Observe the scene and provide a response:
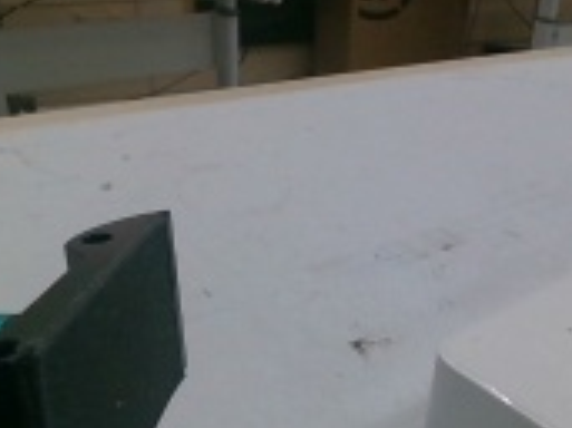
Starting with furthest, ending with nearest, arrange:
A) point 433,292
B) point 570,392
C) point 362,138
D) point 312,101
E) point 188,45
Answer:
point 188,45 → point 312,101 → point 362,138 → point 433,292 → point 570,392

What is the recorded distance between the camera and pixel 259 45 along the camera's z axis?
276.7cm

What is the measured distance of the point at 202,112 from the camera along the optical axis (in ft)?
1.405

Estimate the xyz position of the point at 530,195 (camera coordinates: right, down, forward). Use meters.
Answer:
(0.115, -0.009, 0.328)

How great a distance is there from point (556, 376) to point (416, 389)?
0.169ft

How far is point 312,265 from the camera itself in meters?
0.268

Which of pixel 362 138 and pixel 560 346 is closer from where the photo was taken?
pixel 560 346

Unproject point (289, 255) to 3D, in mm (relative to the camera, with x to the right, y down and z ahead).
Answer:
(2, 16, 274)

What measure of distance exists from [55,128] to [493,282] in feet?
0.807

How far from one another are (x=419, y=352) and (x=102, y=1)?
2.171 m

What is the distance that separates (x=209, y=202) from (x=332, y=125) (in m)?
0.119

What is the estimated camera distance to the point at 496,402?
0.507ft

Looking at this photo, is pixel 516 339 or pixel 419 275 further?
pixel 419 275

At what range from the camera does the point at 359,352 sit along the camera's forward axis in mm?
219

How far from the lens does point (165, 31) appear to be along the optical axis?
6.183ft

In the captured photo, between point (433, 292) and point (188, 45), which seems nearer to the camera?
point (433, 292)

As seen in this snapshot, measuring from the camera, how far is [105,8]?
2222 millimetres

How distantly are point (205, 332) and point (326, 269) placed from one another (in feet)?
0.183

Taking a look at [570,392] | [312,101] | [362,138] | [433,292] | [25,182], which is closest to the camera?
[570,392]

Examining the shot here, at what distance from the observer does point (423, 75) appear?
515 millimetres

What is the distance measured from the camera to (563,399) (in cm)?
15.3

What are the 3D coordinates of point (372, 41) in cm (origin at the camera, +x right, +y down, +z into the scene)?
(33.0, -63.2, 268.6)

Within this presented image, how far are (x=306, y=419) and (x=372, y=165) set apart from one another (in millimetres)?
188
